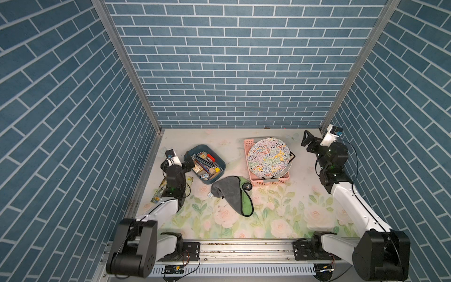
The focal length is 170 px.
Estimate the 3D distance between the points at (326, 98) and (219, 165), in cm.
78.7
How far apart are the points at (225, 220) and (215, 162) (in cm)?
33.2
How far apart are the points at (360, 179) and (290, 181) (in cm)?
35.2
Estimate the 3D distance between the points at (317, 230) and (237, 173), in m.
0.481
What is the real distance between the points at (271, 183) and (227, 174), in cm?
25.0
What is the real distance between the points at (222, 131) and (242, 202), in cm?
53.1
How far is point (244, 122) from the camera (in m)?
1.236
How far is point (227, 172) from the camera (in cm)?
100.7
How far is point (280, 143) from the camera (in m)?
1.004
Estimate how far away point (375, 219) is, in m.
0.446
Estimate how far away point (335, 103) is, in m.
1.088
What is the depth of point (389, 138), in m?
0.742
